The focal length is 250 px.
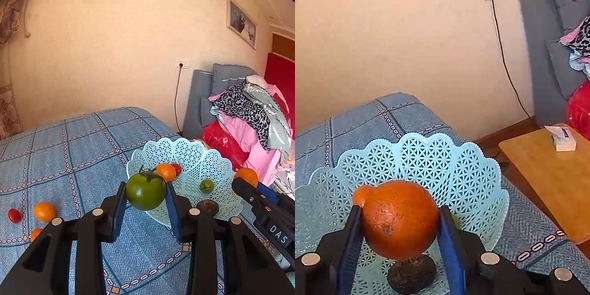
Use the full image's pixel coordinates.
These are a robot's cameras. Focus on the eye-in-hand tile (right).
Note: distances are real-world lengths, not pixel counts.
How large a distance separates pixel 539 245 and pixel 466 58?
1201mm

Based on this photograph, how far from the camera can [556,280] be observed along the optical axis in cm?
6.7

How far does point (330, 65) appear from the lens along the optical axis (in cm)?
102.1

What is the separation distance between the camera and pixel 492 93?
141.5cm

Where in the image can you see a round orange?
(401, 219)

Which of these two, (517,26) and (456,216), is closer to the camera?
(456,216)

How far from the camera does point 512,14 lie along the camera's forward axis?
124.2 centimetres

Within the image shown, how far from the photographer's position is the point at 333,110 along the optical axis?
1117mm

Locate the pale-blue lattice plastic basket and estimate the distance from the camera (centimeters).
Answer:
(457, 169), 26.3 centimeters

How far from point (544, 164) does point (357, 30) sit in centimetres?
99.0

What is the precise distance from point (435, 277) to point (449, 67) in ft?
3.914

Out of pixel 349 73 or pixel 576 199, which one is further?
pixel 349 73

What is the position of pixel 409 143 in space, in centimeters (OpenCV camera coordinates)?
(-3.9, -0.5, 29.2)

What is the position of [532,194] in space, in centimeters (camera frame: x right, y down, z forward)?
(34.9, 17.4, 88.8)

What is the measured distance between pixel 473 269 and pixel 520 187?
93.2 cm

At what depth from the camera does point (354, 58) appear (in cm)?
105.0

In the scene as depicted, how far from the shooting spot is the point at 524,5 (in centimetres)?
120.8

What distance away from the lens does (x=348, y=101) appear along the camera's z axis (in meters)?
1.126

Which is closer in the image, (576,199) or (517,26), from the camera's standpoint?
(576,199)
